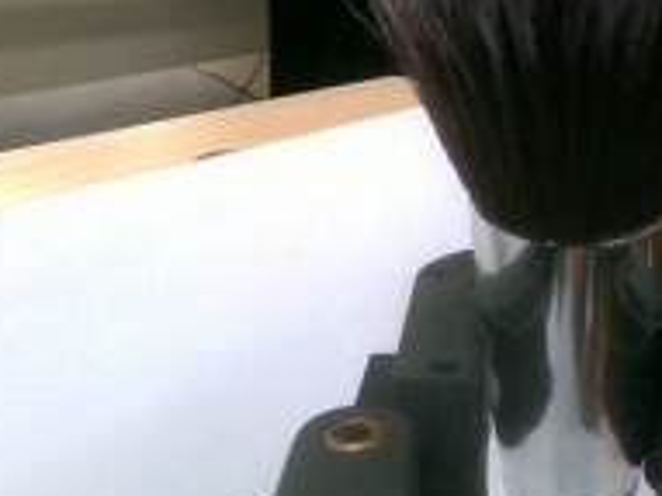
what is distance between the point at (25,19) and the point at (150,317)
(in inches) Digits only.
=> 53.1
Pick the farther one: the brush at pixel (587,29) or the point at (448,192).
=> point at (448,192)
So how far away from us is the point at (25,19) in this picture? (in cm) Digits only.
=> 153.4
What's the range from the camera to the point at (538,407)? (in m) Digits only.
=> 0.083
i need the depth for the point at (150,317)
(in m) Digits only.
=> 0.353
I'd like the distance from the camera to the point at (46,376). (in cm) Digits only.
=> 31.9
